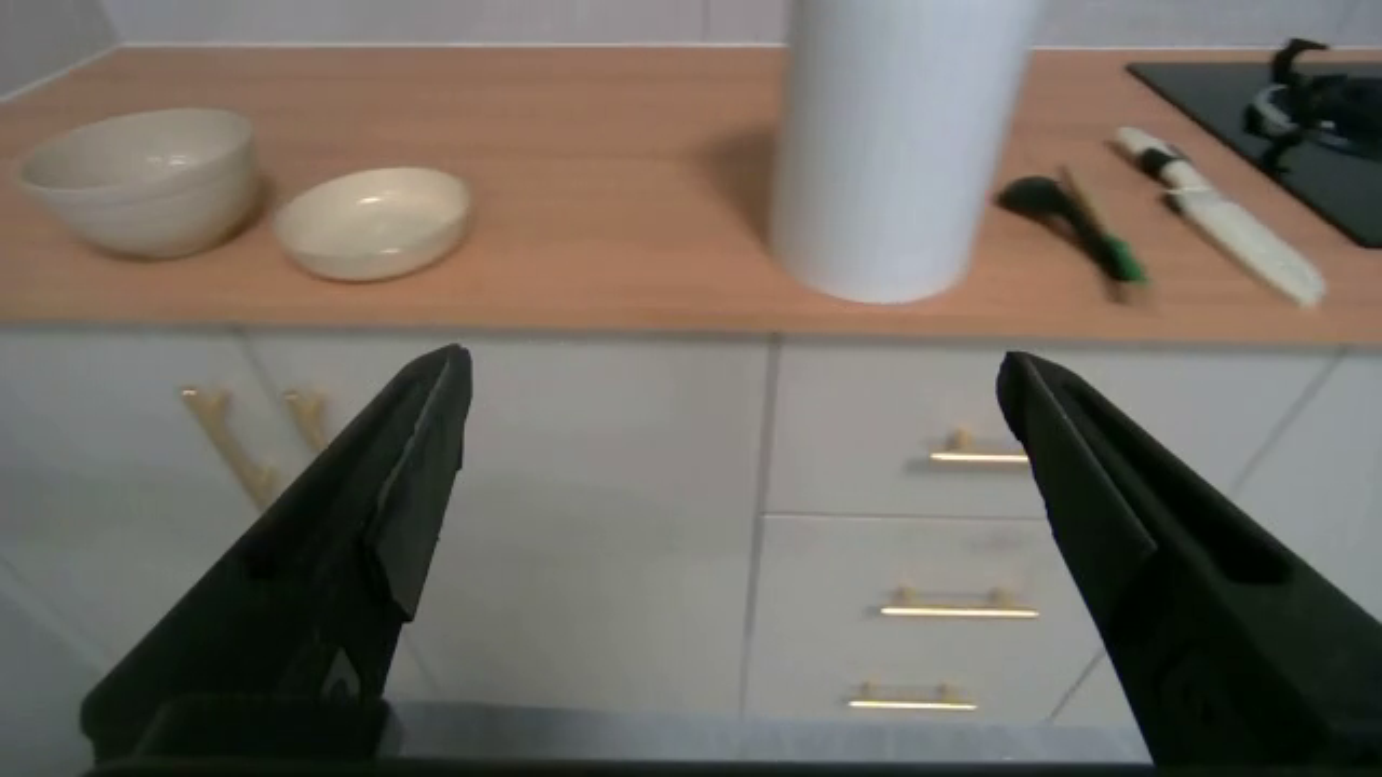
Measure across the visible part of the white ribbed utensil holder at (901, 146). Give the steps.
Physical size ~ 12.8 cm
Opposite edges: (781, 135), (1000, 156)
Apparent size = sqrt((1000 - 781)**2 + (156 - 135)**2) = 220 px
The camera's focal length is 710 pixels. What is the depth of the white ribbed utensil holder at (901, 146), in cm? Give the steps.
Depth = focal length * physical size / apparent size = 710 * 12.8 / 220 = 41.3 cm
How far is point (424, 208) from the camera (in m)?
0.540
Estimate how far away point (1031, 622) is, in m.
0.732
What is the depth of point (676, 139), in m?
0.650
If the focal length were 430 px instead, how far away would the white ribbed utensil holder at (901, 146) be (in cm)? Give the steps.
Depth = focal length * physical size / apparent size = 430 * 12.8 / 220 = 25.0 cm
